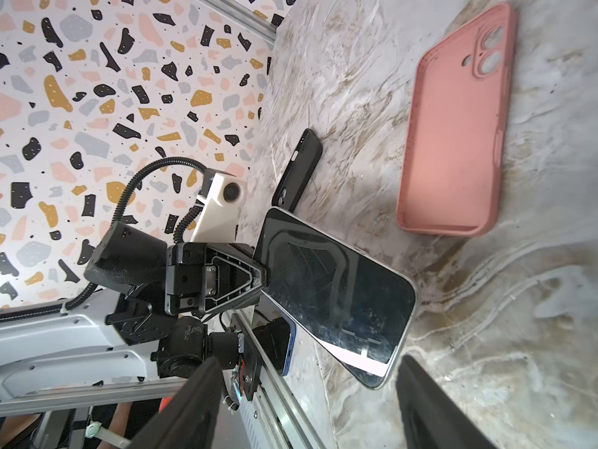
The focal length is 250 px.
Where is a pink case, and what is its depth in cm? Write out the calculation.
Location: (459, 110)
Endpoints: (444, 233), (466, 24)
Size in pixels = √((466 − 444)² + (233 − 24)²) = 210 px
True size ≈ 15.7 cm
Depth = focal length × true size / size in pixels = 250 × 15.7 / 210 = 18.7 cm
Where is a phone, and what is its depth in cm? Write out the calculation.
Location: (348, 298)
Endpoints: (307, 331), (352, 248)
Size in pixels = √((352 − 307)² + (331 − 248)²) = 94 px
True size ≈ 6.9 cm
Depth = focal length × true size / size in pixels = 250 × 6.9 / 94 = 18.4 cm
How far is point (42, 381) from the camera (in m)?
0.36
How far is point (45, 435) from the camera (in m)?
0.69
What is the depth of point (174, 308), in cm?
24.8
